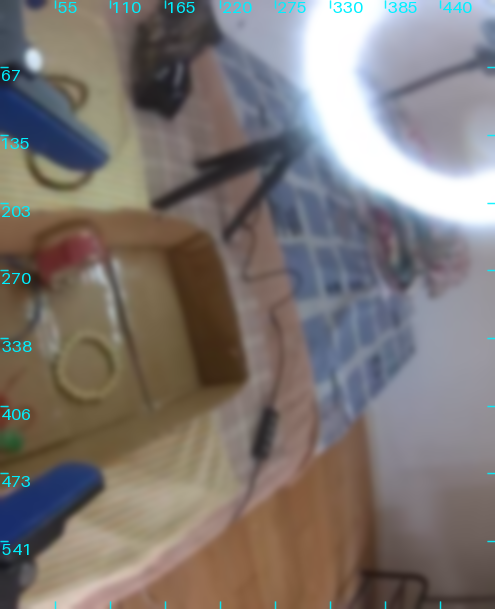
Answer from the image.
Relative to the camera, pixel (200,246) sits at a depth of 14.0 inches.
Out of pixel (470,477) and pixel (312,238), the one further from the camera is pixel (470,477).
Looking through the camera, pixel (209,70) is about 22.4 inches away.
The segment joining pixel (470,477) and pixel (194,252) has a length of 67.0 inches.
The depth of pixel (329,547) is 45.3 inches.
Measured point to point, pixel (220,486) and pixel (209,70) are 27.0 inches apart.
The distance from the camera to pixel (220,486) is 13.8 inches.
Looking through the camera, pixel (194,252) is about 14.3 inches away.
